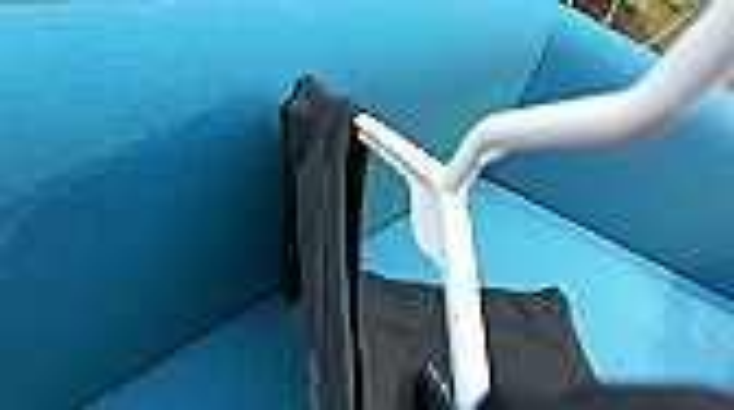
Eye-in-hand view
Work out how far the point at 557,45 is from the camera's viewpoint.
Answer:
about 711 millimeters
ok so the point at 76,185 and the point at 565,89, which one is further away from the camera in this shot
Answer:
the point at 565,89
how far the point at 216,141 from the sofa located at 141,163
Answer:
about 58 millimeters
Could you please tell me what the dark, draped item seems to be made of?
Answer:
It seems to be made of fabric.
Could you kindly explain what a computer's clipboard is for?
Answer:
It temporarily holds copied or cut content so that it can be pasted elsewhere.
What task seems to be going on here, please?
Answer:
It looks like a piece of clothing or cloth is being put on or taken off a hanger.
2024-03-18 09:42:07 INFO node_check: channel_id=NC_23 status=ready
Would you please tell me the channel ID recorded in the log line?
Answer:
NC_23
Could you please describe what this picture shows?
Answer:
A white, branching hanger-like object has dark fabric draped over one arm, with more dark fabric below it and bright blue upholstered surfaces behind.
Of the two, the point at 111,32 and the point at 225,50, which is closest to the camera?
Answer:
the point at 111,32
